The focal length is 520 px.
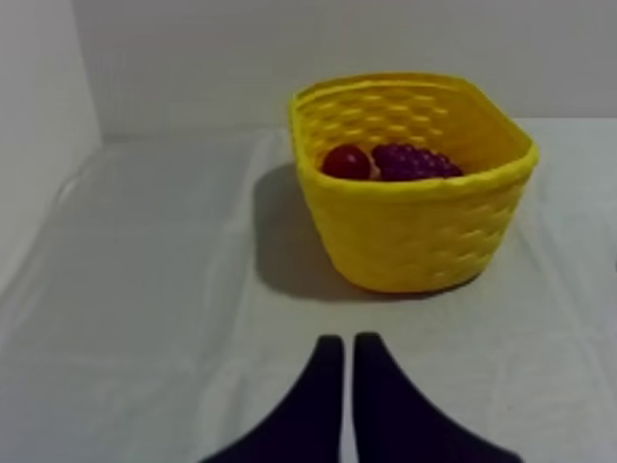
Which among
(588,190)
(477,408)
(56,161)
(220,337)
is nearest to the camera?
(477,408)

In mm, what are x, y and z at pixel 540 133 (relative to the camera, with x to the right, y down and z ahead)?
(296, -127, 609)

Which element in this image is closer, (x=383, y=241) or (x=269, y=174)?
(x=383, y=241)

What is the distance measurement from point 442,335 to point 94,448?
0.262m

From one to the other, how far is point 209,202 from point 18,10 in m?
0.328

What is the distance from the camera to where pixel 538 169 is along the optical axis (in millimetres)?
541

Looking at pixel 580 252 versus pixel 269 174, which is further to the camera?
pixel 269 174

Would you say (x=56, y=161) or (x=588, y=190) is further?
(x=56, y=161)

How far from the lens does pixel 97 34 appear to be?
64.8 cm

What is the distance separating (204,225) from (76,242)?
14.9 centimetres

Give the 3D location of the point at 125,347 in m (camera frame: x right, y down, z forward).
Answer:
(-0.149, 0.093, 0.393)

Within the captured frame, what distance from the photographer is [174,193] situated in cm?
58.6

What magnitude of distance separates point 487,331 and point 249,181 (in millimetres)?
325

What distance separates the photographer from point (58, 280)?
47.7 centimetres

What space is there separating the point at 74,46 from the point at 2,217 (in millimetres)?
287

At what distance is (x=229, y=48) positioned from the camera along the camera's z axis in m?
0.655

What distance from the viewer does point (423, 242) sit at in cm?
36.2

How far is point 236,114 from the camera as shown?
705 millimetres

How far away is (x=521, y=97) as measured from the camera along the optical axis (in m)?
0.656

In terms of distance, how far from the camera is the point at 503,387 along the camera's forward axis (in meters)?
0.317

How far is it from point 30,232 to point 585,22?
756mm

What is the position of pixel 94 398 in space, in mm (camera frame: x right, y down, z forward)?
(-162, 125, 351)

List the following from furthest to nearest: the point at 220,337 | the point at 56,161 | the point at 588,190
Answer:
the point at 56,161, the point at 588,190, the point at 220,337
